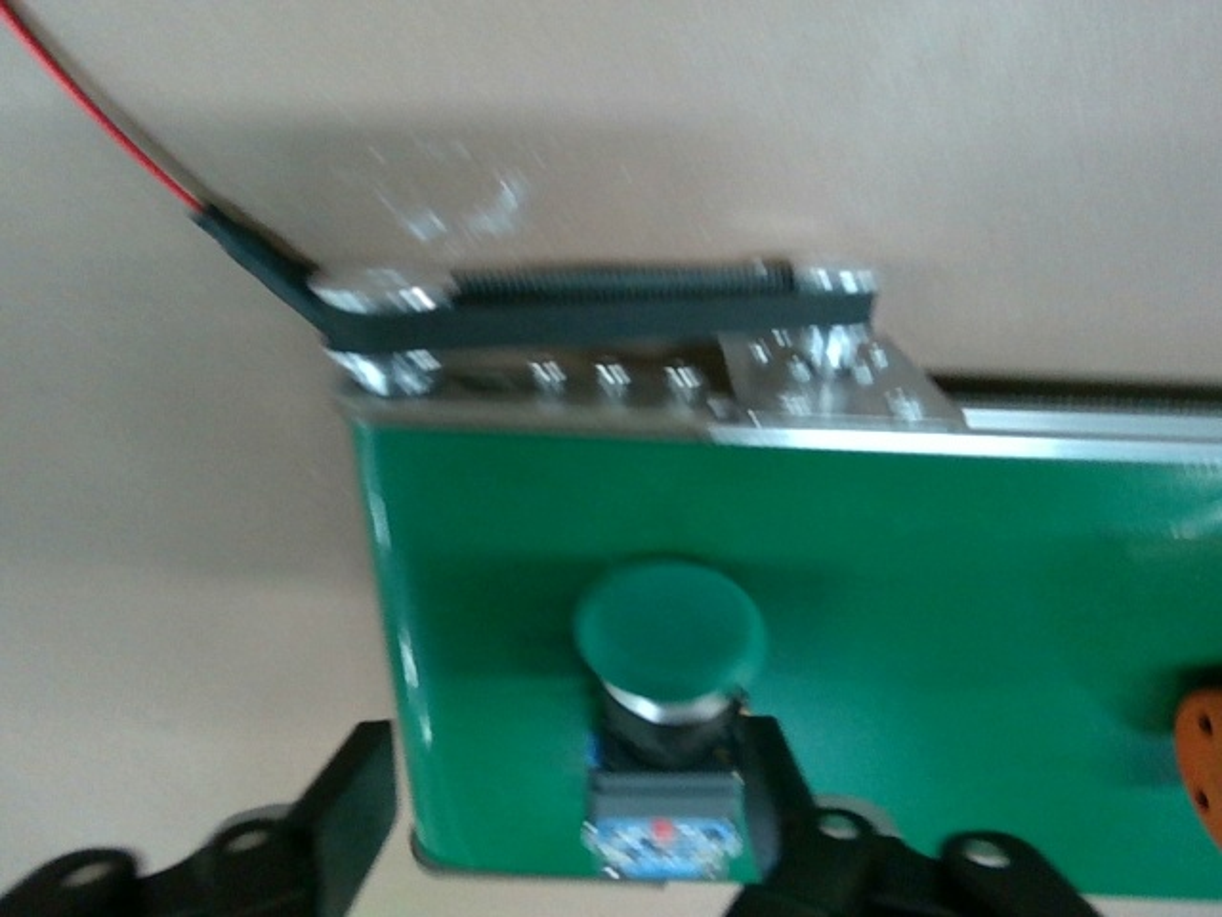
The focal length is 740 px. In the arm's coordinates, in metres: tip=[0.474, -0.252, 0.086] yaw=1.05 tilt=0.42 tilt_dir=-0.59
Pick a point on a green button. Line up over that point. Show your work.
Green button: at (671, 667)
Going straight down, the gripper lands at: (577, 668)
Gap right in the image ≈ 0.022 m
Gap up in the image ≈ 0.017 m
Image right, in the arm's axes = (cos(yaw), sin(yaw)) = (cos(1.05), sin(1.05)) = (0.498, 0.867)
Image up, in the arm's axes = (-sin(yaw), cos(yaw)) = (-0.867, 0.498)
Move = gap right × image right + gap up × image up = 0.022 × (0.498, 0.867) + 0.017 × (-0.867, 0.498) = (-0.004, 0.028) m
New position = tip + move = (0.474, -0.252) + (-0.004, 0.028) = (0.470, -0.224) m
Length of the move = √((-0.004)² + 0.028²) = 0.028 m
Lined up already (within 0.02 m)? 0.028 ≥ 0.02, so no
